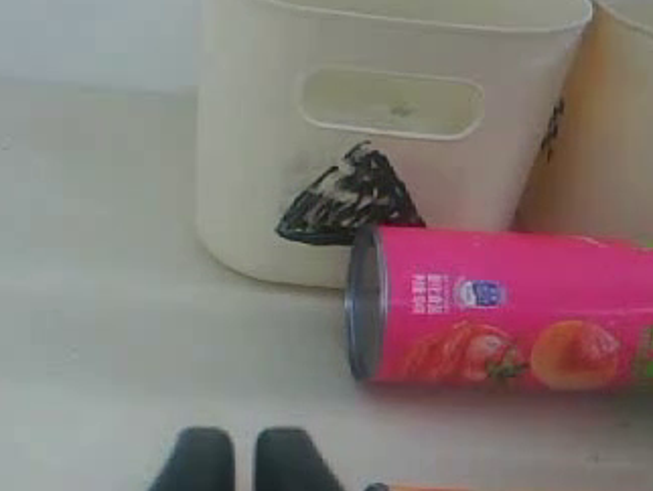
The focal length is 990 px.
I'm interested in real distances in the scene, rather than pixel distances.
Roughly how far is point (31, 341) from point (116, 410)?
0.189 feet

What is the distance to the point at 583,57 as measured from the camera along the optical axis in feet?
1.529

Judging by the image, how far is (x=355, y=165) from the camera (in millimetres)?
444

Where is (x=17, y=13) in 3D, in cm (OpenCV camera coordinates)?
(-20.0, -15.0, 63.8)

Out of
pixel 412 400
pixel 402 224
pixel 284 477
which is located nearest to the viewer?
pixel 284 477

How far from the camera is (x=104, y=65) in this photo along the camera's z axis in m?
0.661

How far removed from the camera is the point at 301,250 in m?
0.472

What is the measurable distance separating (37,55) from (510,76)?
1.171 feet

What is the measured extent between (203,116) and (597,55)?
17.8 centimetres

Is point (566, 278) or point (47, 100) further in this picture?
point (47, 100)

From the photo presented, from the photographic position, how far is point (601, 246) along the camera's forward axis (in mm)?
428

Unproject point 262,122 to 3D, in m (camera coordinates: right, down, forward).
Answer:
(-0.028, -0.053, 0.432)

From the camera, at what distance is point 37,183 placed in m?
0.540

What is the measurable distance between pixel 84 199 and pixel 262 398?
0.592 ft

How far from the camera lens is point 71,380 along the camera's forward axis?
15.99 inches

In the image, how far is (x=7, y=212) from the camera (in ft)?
1.676

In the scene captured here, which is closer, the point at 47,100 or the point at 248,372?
the point at 248,372

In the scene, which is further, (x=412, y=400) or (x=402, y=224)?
(x=402, y=224)

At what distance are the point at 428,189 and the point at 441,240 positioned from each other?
0.144 ft

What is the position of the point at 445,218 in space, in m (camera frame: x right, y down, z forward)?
(0.054, -0.012, 0.464)

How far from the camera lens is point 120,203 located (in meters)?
0.537

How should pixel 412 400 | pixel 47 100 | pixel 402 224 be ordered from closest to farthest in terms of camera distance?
1. pixel 412 400
2. pixel 402 224
3. pixel 47 100

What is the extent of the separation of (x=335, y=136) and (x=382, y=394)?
0.113 meters
